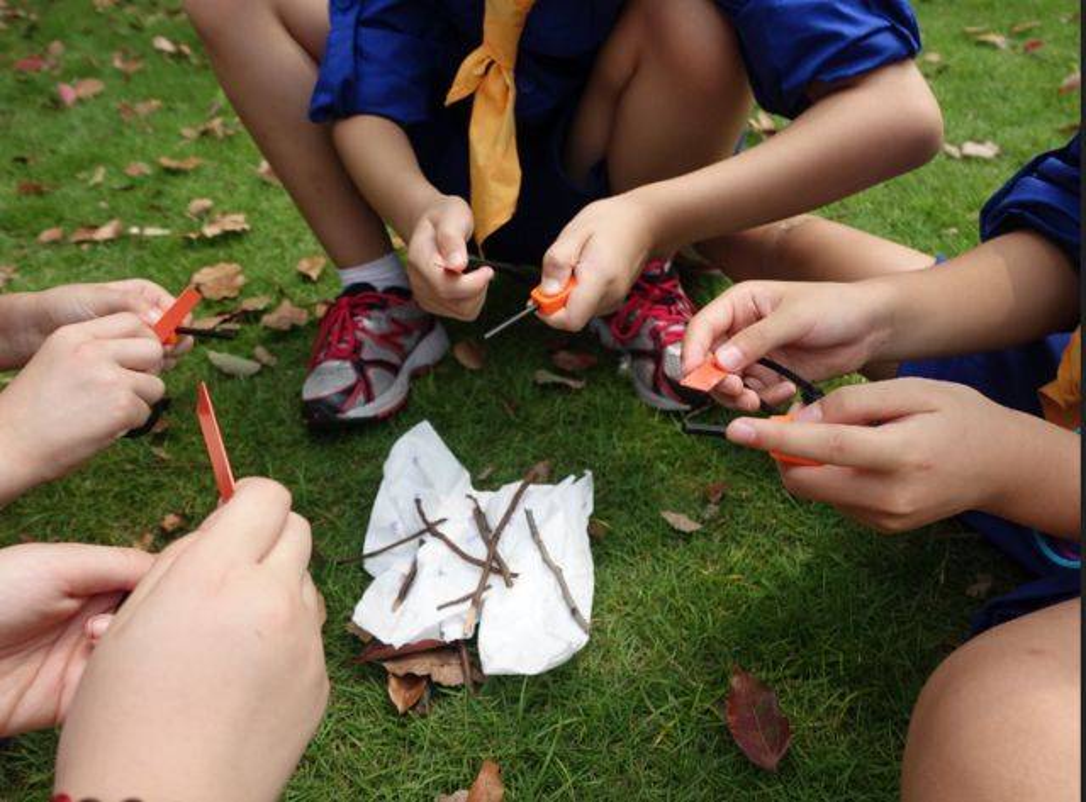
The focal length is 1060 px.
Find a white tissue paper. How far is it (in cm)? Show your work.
Position in the image: (447, 577)
Endpoints: (375, 501), (587, 636)
Size in pixels = √((587 − 375)² + (636 − 501)²) = 251 px
Real size ≈ 17.8 cm
Depth = focal length × real size ÷ size in pixels = 1060 × 17.8 ÷ 251 = 75.2 cm
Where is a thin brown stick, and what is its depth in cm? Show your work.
Position in the image: (491, 556)
Endpoints: (464, 636), (530, 472)
Size in pixels = √((530 − 464)² + (636 − 472)²) = 177 px
Real size ≈ 11.8 cm
Depth = focal length × real size ÷ size in pixels = 1060 × 11.8 ÷ 177 = 70.7 cm
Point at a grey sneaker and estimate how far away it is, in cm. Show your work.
Position in the image: (652, 336)
Endpoints: (645, 265), (660, 409)
Size in pixels = √((660 − 645)² + (409 − 265)²) = 145 px
Real size ≈ 12.4 cm
Depth = focal length × real size ÷ size in pixels = 1060 × 12.4 ÷ 145 = 90.6 cm
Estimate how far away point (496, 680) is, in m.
0.694
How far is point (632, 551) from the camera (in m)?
0.772
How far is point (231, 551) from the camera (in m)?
0.508
